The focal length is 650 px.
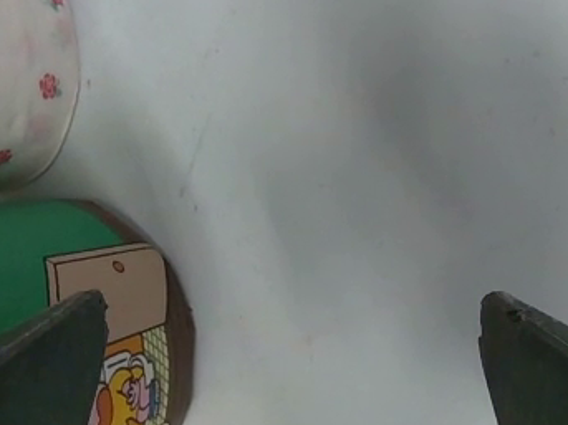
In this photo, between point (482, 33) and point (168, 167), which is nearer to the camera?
point (482, 33)

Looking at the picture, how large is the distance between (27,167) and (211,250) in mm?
81

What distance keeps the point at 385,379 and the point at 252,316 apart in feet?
0.166

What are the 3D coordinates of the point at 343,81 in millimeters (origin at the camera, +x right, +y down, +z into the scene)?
(19, -41, 204)

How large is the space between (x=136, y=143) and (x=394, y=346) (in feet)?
0.388

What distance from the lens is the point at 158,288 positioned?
22.5 cm

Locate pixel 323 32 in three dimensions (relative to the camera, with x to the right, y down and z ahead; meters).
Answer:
(0.013, -0.057, 0.206)

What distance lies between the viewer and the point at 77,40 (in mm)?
247

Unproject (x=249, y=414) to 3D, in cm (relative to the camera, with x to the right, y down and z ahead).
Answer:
(-1.2, 7.2, 23.1)

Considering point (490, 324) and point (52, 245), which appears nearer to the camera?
point (490, 324)

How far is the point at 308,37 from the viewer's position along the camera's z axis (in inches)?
8.19

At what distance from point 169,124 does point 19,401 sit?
0.145m

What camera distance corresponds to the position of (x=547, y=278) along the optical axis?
18.3cm

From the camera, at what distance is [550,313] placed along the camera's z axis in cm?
18.4

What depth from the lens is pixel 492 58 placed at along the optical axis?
18.5 cm

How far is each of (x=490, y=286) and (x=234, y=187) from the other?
0.299 ft

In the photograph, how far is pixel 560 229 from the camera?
18.1 cm

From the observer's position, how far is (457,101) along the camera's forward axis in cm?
19.0

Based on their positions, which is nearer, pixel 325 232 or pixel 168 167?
pixel 325 232

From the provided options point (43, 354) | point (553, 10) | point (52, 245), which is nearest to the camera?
point (43, 354)

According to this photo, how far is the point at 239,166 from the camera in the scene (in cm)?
22.3

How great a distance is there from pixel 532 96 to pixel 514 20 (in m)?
0.022

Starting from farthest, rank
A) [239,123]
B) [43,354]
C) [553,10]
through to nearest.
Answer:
[239,123], [553,10], [43,354]
